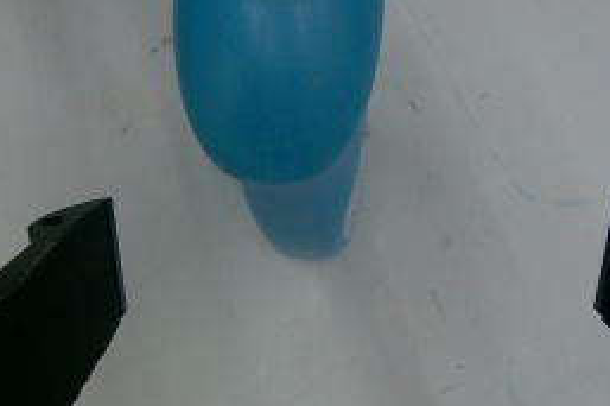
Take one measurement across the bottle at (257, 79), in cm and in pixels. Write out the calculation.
Physical size ≈ 4.8 cm
Edge pixels: (179, 79), (373, 79)
Size in pixels = 373 − 179 = 194 px
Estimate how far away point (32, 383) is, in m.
0.07
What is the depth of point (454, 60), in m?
0.29
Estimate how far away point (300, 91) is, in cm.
11.7
